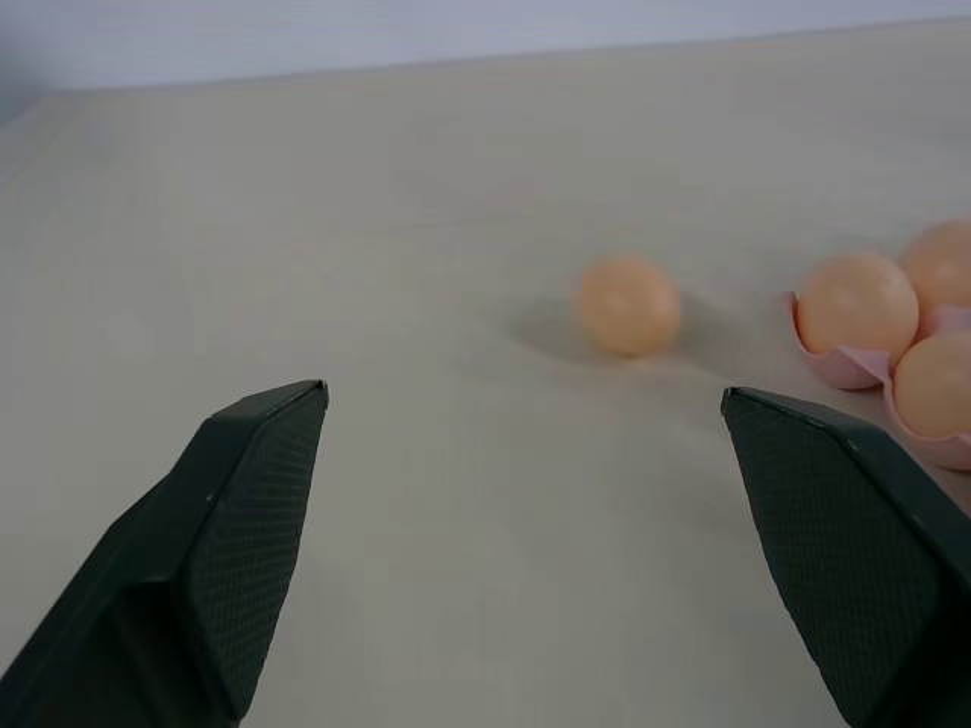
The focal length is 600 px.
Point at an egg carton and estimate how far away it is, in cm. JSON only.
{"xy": [868, 361], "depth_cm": 22.2}
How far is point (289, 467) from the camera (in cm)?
8.3
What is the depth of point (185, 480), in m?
0.07
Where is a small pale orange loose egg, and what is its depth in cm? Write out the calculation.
Position in the image: (627, 302)
Edge pixels: (575, 307), (680, 307)
Apparent size = 680 - 575 = 105 px
Real size ≈ 4.3 cm
Distance = focal length * real size / apparent size = 600 * 4.3 / 105 = 24.6 cm
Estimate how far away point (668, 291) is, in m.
0.24
